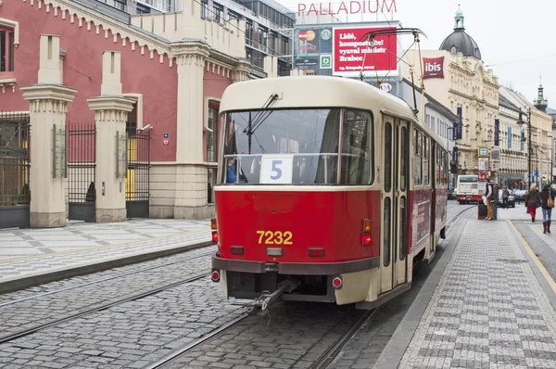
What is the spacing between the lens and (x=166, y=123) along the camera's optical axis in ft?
87.8

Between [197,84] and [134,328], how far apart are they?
1952cm

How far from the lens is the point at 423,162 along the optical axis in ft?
38.7

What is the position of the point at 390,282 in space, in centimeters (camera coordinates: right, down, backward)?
(144, 125, -855)

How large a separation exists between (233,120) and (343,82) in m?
1.39

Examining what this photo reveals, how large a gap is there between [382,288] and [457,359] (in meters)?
2.01

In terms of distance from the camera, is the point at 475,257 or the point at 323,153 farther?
the point at 475,257

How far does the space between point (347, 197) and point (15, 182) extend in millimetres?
15276

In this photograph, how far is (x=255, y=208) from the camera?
7543mm

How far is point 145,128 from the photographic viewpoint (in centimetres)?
2692

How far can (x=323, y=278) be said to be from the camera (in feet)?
24.9

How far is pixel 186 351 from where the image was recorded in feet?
22.1

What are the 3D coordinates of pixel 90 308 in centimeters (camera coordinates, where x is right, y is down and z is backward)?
(-254, 167, -902)

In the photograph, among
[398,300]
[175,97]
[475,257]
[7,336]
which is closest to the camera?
[7,336]

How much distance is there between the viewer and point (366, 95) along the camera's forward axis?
789 cm

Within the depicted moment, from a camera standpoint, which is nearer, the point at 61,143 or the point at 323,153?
the point at 323,153

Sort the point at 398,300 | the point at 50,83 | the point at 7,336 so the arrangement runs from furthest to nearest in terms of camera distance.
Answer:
the point at 50,83, the point at 398,300, the point at 7,336

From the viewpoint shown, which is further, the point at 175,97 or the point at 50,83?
the point at 175,97

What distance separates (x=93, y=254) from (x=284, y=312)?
273 inches

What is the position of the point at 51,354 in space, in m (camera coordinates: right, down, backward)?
(-2.25, 1.69, -6.62)

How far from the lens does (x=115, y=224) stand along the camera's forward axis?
22.7m

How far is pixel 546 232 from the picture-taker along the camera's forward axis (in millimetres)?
23188

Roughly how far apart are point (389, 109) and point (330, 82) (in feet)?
3.92
